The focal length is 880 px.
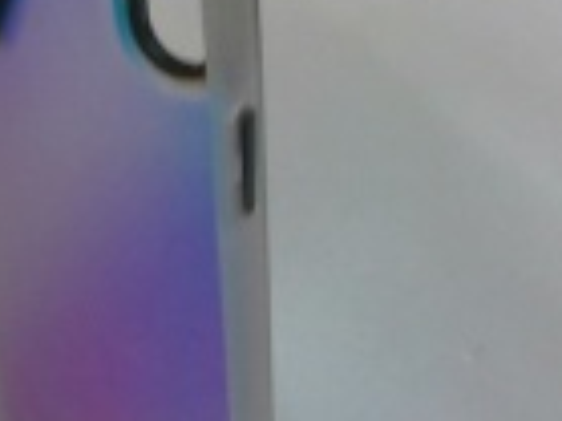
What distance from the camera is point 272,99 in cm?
32.1

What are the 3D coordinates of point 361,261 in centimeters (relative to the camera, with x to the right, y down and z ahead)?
(2.5, 1.5, 27.8)

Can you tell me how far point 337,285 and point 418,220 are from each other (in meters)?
0.034

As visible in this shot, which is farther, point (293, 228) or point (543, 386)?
point (293, 228)

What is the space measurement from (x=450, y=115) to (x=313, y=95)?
5.0cm

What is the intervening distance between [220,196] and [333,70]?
0.209m

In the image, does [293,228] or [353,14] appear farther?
[353,14]

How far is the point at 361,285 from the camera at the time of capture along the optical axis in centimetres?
27.4

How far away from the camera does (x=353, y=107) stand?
0.313 metres

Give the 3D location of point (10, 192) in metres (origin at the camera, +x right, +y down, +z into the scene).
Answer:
(-0.045, -0.003, 0.145)

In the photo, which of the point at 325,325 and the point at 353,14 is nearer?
the point at 325,325

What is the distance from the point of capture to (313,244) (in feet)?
0.932

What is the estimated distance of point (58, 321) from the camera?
0.155 meters

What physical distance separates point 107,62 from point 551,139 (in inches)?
8.04

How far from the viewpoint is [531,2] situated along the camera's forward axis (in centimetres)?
32.9

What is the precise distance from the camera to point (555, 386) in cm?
24.7

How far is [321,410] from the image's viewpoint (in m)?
0.253

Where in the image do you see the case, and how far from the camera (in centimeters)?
(90, 208), 13.8 centimeters
